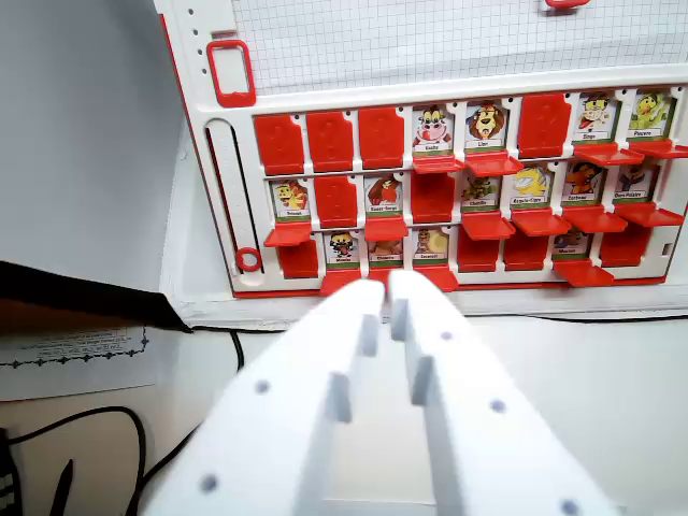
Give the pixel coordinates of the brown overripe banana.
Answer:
Not in the image
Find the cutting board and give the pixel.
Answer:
Cutting board not found
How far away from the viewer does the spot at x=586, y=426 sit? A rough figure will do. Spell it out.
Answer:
Two hundred forty-seven millimetres
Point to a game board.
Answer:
x=452, y=183
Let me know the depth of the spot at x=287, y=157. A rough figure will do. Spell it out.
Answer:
Two hundred forty millimetres
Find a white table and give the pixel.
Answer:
x=602, y=366
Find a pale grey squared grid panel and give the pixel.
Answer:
x=430, y=38
